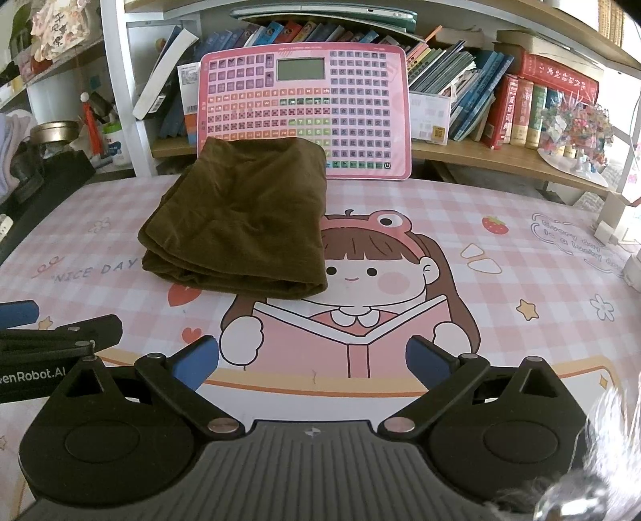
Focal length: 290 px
[request] Nearer to camera: the surface at (289,14), or the surface at (187,328)?
[reply] the surface at (187,328)
[request] Measure the surface at (480,318) to the garment seen at (244,223), straight line.
[reply] 22.0 centimeters
[request] Relative to the camera, is the surface at (140,265) farther off than the surface at (131,328)? Return a boolean.
[reply] true
[request] How far is the garment seen at (244,223) from where the picture was taken?
[reply] 25.5 centimeters
[request] How far away does the surface at (154,175) sit from the point where this was shot?
[reply] 48.3 centimeters
[request] Tell me how far into the scene the surface at (480,318) sits, measured from the camera.
[reply] 22.2 centimeters
[request] In this picture, how far from the camera is the surface at (480,232)?
[reply] 31.2 centimeters
[request] From the surface at (140,265), how far is the surface at (131,328)?
[reply] 9.0 centimeters
